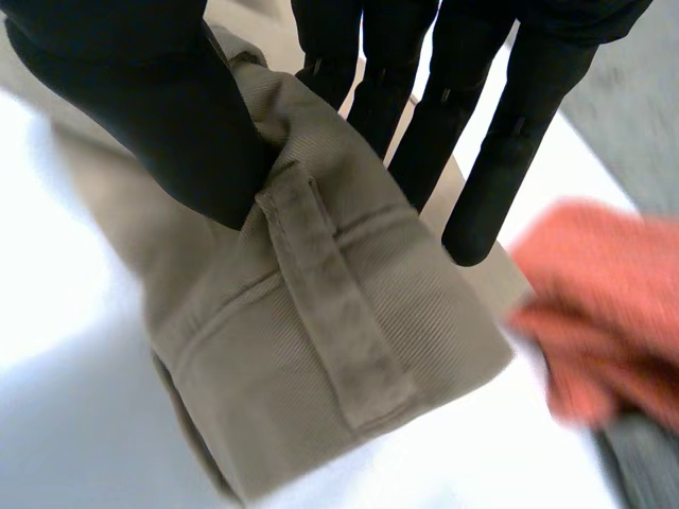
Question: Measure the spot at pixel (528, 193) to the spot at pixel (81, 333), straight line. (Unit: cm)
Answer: approximately 39.9 centimeters

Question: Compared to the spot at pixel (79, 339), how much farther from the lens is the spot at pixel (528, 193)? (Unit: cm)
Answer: approximately 24.4 centimeters

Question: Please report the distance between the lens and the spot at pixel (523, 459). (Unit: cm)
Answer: approximately 26.4 centimeters

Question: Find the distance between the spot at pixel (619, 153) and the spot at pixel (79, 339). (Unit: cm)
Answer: approximately 67.4 centimeters

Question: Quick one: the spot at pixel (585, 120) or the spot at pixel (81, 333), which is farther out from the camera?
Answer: the spot at pixel (585, 120)

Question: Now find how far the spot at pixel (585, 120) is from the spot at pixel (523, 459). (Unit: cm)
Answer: approximately 52.3 centimeters

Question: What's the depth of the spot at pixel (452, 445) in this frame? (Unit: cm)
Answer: approximately 24.7 centimeters

